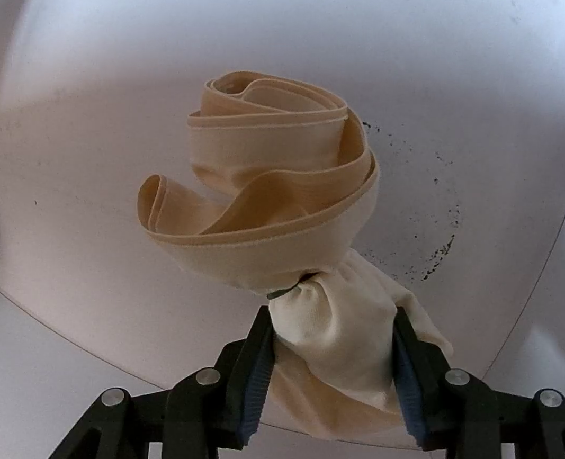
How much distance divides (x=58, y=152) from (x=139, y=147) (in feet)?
0.245

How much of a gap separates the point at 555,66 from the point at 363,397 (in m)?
0.232

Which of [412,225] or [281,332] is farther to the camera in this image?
[412,225]

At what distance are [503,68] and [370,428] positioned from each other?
20.9 centimetres

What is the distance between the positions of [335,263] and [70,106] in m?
0.209

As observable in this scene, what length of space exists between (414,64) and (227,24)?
0.360 ft

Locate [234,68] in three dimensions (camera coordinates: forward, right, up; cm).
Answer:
(17.1, -3.0, 9.1)

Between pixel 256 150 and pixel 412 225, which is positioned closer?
pixel 256 150

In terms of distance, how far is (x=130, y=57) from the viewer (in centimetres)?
16.9

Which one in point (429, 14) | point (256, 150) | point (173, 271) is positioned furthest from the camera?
point (173, 271)

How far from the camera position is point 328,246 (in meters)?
0.090

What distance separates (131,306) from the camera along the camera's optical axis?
23.2cm

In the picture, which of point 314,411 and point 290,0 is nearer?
point 314,411

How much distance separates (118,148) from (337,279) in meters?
0.171

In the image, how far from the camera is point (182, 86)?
175 millimetres

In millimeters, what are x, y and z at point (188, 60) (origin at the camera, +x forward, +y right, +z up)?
(167, -58, 97)

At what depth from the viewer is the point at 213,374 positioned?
0.081 meters

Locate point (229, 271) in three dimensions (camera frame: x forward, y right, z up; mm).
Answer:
(88, -15, -11)

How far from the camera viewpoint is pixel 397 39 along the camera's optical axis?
0.154 m

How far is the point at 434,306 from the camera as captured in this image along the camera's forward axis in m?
0.210

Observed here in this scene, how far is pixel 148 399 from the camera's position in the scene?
0.074m

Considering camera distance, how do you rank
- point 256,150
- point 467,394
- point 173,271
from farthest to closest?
point 173,271
point 256,150
point 467,394

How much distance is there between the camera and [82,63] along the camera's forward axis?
0.558 feet
